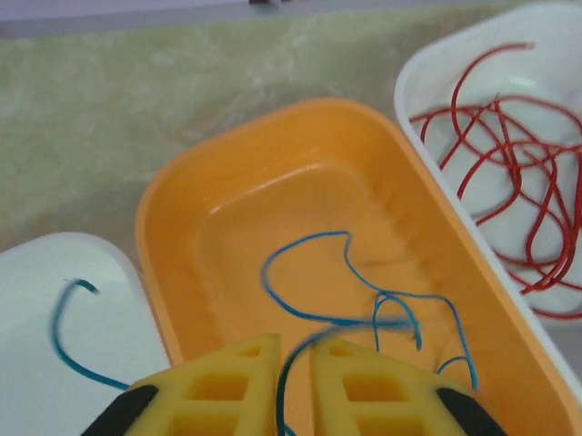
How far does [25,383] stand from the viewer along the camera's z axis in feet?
0.765

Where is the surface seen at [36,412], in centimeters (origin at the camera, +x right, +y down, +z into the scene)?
(-16.3, 12.6, 22.8)

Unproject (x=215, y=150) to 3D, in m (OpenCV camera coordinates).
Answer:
(-0.046, -0.041, 0.215)

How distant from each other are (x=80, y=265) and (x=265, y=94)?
0.190 m

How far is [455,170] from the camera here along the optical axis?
263 mm

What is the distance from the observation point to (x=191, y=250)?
244 millimetres

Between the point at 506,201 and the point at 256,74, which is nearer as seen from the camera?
the point at 506,201

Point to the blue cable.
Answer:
(362,322)

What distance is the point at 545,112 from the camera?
0.274 metres

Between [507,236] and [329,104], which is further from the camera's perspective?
[507,236]

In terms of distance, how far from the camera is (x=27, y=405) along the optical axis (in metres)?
0.229

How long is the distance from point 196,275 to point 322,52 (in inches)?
8.50

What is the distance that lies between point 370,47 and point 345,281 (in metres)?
0.205

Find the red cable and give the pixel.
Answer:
[509, 173]

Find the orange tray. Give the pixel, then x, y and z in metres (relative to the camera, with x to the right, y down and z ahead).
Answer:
(150, 236), at (-0.078, 0.011, 0.199)

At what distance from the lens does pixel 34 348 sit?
23.9cm

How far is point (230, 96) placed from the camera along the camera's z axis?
11.80 inches

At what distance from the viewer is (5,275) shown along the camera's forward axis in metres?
0.207

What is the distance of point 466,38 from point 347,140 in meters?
0.101
